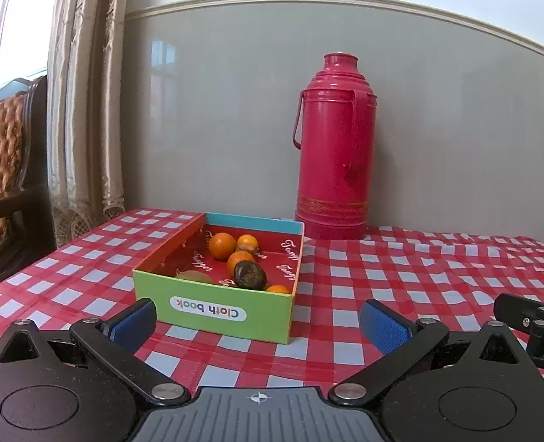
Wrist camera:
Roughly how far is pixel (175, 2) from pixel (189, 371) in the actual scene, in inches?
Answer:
About 32.7 in.
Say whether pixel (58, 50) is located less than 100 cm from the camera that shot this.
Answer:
Yes.
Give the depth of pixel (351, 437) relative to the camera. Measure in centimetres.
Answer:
About 4.6 cm.
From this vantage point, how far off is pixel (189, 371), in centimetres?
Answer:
About 24.2 cm.
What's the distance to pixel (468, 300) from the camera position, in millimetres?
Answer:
About 372 mm.
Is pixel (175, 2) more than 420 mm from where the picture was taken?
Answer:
Yes.
